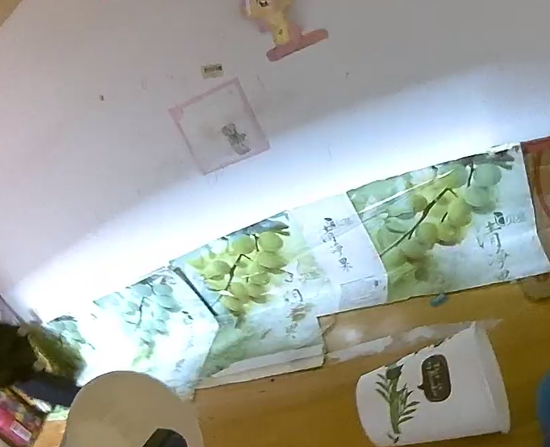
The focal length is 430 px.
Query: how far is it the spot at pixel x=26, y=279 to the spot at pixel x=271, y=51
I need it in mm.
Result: Somewhere around 464 mm.
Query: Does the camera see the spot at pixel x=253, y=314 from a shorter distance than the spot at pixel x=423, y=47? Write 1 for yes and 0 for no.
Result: 0
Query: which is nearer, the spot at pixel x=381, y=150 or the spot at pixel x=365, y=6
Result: the spot at pixel x=365, y=6
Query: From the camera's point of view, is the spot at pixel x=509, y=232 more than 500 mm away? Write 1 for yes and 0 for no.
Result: 0
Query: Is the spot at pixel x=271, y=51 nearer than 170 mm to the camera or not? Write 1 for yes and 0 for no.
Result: 0
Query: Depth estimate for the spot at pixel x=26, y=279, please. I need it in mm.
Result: The camera is 543 mm from the spot at pixel x=26, y=279.
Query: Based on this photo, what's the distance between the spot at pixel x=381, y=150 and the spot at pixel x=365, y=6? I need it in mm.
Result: I'd say 122 mm.
